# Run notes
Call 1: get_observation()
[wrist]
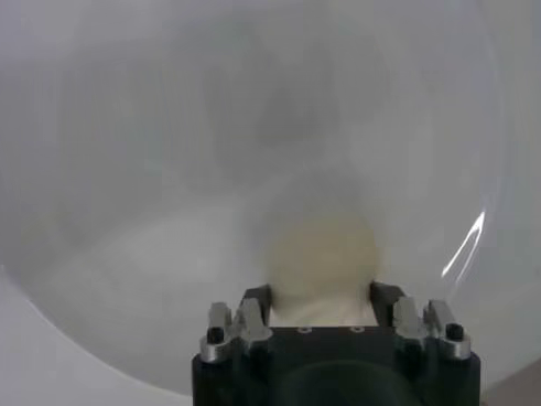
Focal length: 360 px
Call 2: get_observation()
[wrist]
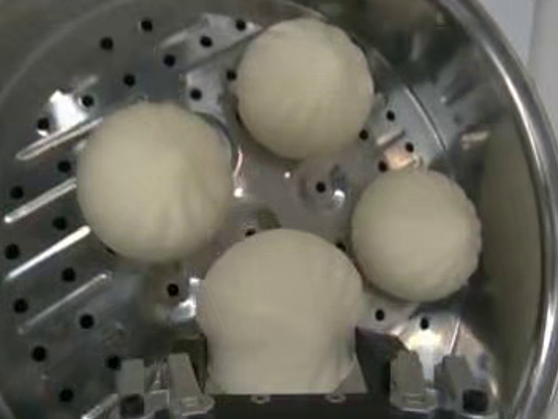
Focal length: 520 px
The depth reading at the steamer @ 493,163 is 30 cm.
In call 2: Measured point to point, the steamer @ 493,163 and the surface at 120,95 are 21 cm apart.
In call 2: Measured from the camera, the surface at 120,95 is 27 cm away.
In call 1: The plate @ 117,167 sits 21 cm from the camera.
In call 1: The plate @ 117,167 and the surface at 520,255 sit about 30 cm from each other.
